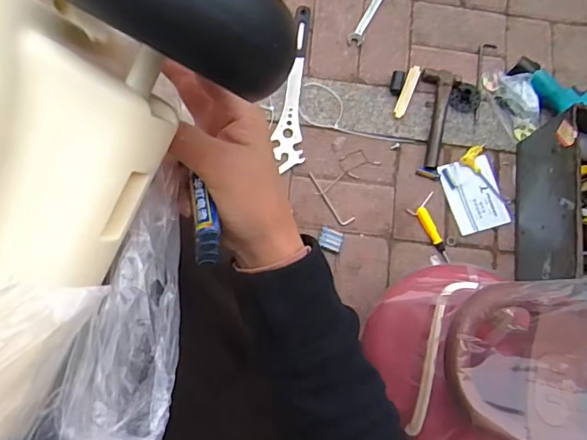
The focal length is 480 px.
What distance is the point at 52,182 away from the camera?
0.204 metres

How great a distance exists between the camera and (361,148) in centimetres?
90.0

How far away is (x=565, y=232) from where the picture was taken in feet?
2.469

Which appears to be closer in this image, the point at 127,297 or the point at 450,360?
the point at 127,297

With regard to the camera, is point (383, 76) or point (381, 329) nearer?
point (381, 329)

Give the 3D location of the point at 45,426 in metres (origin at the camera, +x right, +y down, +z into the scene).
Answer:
(-0.089, 0.074, 0.167)

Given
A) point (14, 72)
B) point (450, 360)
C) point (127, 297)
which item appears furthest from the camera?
point (450, 360)

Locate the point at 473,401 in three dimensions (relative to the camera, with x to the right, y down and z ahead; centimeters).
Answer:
(18.3, 18.5, 49.0)

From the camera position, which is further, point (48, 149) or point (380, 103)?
point (380, 103)

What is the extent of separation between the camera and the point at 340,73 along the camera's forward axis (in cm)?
92.0

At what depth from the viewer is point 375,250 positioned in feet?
2.882

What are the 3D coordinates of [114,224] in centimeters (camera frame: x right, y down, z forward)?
(-8.4, 0.2, 22.2)

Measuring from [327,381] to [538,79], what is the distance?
78.3 centimetres

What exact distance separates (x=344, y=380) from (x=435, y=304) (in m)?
0.410

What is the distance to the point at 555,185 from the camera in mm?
781

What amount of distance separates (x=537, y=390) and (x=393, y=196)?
0.458 metres

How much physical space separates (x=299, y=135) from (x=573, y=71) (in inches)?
21.13

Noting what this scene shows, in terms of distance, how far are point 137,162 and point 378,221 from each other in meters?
0.707

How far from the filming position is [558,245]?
765 mm

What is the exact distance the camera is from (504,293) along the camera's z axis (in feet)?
1.666

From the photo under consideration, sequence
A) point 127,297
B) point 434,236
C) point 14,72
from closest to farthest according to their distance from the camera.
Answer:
point 14,72 < point 127,297 < point 434,236

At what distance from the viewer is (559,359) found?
51.0 cm

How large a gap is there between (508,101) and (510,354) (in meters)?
0.550
